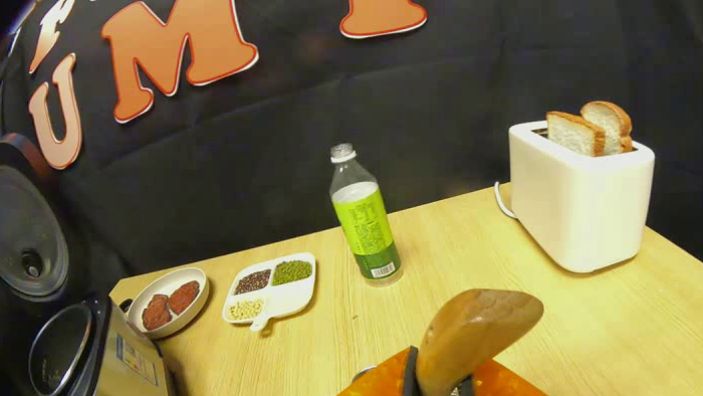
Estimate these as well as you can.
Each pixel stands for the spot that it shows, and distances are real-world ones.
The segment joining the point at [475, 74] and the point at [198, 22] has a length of 56.8 centimetres.
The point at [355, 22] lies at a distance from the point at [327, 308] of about 53.7 centimetres.
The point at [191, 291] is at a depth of 54.0 centimetres.
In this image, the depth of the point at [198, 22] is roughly 49.8 centimetres.
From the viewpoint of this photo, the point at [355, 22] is 51.2 centimetres away.
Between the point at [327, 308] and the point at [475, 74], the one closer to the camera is the point at [327, 308].
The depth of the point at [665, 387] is 12.5 centimetres.
